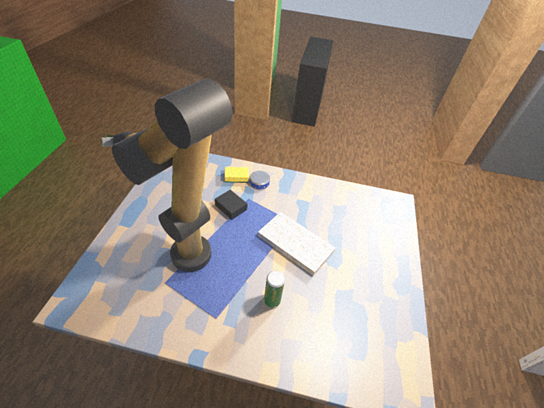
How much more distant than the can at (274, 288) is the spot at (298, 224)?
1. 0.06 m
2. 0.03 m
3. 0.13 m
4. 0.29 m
4. 0.29 m
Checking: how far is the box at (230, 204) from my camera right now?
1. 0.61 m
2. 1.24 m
2. 1.24 m
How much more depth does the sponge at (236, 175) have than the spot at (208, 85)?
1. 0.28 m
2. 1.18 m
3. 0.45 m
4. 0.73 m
4. 0.73 m
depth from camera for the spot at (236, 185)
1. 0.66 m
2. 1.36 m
2. 1.36 m
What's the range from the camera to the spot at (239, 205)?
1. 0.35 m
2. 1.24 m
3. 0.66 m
2. 1.24 m
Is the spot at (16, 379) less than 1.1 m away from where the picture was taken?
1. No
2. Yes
1. No
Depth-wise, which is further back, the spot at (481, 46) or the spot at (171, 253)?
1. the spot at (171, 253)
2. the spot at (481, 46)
2. the spot at (481, 46)
